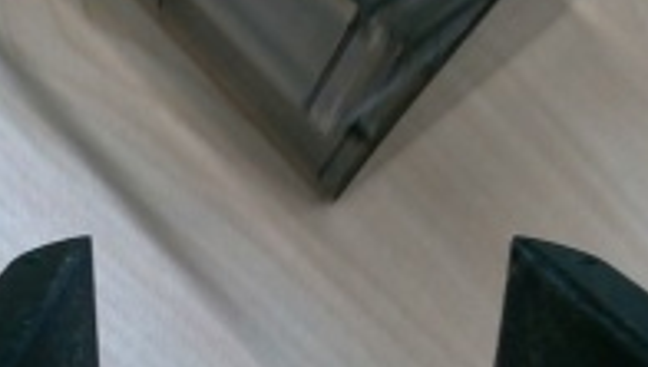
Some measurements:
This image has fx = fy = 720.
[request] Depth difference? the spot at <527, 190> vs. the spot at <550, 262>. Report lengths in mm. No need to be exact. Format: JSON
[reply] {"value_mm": 145}
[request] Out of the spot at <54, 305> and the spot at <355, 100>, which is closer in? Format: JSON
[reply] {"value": "spot at <54, 305>"}
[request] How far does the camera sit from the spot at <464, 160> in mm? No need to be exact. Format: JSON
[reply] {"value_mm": 237}
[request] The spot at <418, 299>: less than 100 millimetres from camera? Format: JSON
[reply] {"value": false}
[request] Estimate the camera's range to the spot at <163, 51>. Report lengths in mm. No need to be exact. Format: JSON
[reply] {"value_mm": 220}
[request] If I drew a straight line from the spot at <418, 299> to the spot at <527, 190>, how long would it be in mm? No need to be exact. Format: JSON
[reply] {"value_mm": 57}
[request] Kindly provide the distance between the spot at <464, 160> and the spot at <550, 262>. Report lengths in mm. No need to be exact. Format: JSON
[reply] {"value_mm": 144}
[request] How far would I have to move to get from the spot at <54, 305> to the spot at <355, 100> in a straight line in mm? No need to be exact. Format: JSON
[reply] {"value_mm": 110}
